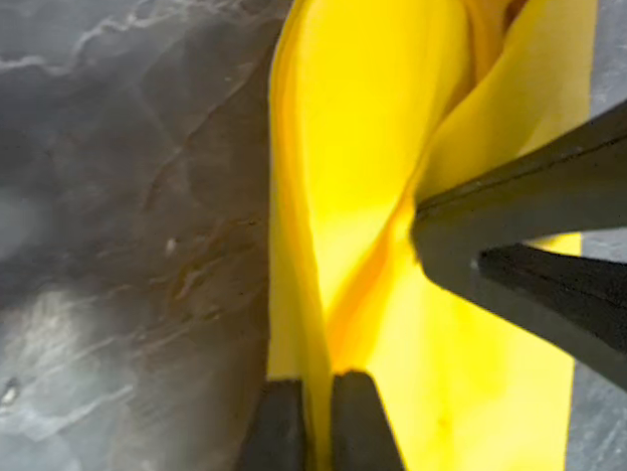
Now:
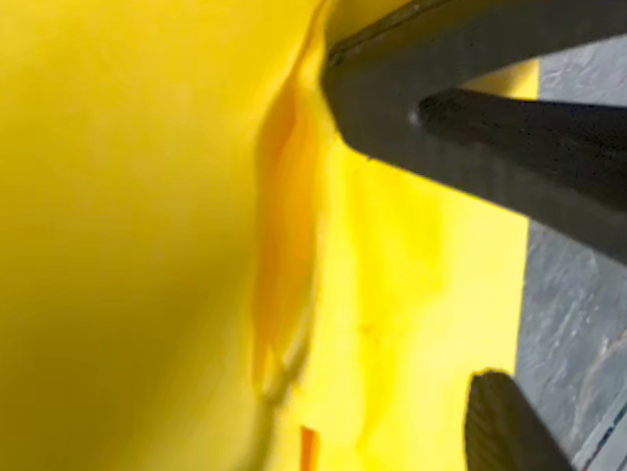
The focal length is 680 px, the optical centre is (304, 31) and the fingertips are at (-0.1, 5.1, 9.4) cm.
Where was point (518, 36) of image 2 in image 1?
[545, 219]
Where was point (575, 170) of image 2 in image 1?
[593, 316]
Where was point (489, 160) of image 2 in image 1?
[529, 301]
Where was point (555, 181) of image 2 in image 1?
[576, 323]
